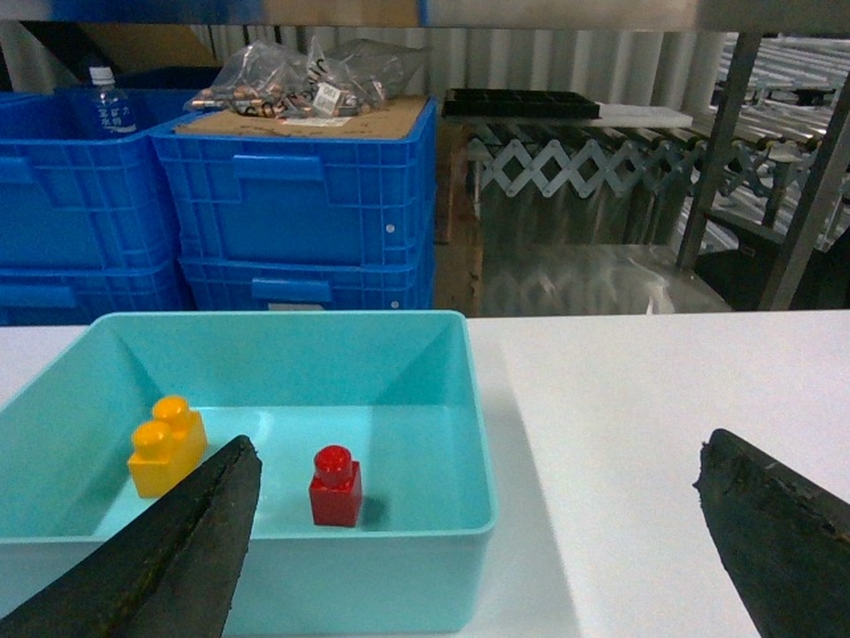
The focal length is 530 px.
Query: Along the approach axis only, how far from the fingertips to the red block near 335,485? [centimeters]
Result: The red block near 335,485 is 18.3cm ahead.
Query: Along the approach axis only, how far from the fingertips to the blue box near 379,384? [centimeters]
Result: The blue box near 379,384 is 32.4cm ahead.
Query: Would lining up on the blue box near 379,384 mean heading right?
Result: No.
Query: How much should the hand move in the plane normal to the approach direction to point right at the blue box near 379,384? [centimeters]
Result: Shift 6.3cm to the left and 21.9cm down.
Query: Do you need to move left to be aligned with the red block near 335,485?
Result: Yes.
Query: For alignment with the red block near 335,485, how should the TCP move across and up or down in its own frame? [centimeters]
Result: Move 7.8cm to the left and 20.2cm down.
